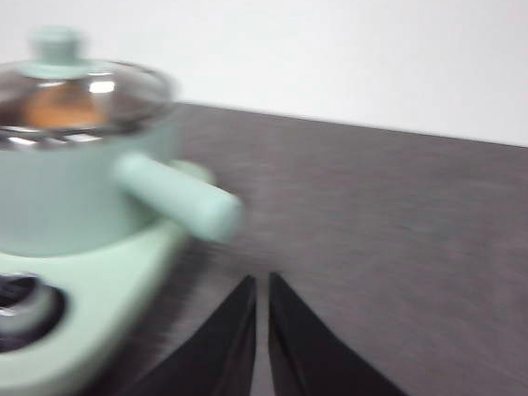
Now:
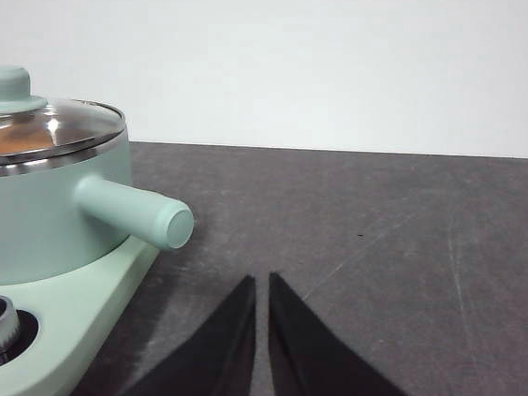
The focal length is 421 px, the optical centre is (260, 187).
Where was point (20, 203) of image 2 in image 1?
[59, 178]
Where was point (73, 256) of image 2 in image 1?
[109, 232]
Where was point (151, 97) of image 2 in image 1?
[195, 57]
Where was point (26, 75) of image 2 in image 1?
[71, 40]
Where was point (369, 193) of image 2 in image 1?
[415, 180]
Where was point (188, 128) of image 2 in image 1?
[231, 93]
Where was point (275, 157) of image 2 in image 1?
[318, 131]
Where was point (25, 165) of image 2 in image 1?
[66, 140]
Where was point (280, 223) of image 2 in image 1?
[318, 206]
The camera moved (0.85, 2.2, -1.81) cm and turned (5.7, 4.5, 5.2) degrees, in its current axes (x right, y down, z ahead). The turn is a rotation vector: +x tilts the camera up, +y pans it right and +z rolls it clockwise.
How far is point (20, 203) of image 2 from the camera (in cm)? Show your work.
Match in image 1: (59, 178)
Lens distortion: small
Without the rotation = (59, 178) rotated by (-5.7, -4.5, -5.2) degrees = (18, 241)
Disparity in y = 241 - 203 = 38 px
Pixels from centre = 241 - 187 = 54 px
Depth = (focal length * move down - pixels from centre * move ahead) / disparity = (421 * 2.2 - 54 * (-1.81)) / 38 = (926.2 - (-97.74)) / 38 = 1023.94 / 38 = 26.9 cm
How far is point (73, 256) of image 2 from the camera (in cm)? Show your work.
Match in image 1: (109, 232)
Lens distortion: small
Without the rotation = (109, 232) rotated by (-5.7, -4.5, -5.2) degrees = (74, 293)
Disparity in y = 293 - 256 = 37 px
Pixels from centre = 293 - 187 = 106 px
Depth = (focal length * move down - pixels from centre * move ahead) / disparity = (421 * 2.2 - 106 * (-1.81)) / 37 = (926.2 - (-191.86)) / 37 = 1118.06 / 37 = 30.2 cm
